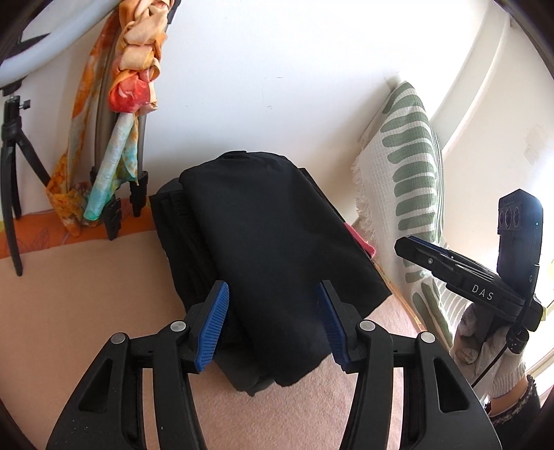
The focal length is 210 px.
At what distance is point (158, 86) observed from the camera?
0.640ft

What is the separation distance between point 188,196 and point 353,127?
1.490 feet

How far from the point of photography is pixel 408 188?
0.451 meters

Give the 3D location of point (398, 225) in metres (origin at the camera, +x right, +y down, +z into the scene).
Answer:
(0.318, -0.014, 0.481)

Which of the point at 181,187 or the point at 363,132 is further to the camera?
the point at 363,132

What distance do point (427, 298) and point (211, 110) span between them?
2.029 ft

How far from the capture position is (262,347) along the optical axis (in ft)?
0.481

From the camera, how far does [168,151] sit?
278 millimetres

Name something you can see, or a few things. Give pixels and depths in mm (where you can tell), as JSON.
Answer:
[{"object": "peach mat", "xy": [86, 294]}, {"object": "pants", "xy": [277, 249], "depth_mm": 208}, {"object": "green-patterned blanket", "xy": [409, 180], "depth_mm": 445}, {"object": "scarf", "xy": [127, 100], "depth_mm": 119}]

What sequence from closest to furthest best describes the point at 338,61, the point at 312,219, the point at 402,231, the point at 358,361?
the point at 358,361 → the point at 312,219 → the point at 338,61 → the point at 402,231

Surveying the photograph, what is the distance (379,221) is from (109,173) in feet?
1.769

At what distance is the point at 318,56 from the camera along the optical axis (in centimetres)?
27.3

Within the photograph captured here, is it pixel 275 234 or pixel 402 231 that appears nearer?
pixel 275 234

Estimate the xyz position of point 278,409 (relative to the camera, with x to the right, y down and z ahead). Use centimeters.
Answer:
(0.4, 19.2, 17.1)

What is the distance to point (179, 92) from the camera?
8.68 inches

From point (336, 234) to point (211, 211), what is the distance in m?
0.142

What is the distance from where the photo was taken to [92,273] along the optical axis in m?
0.179

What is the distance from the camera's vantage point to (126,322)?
17.0 centimetres
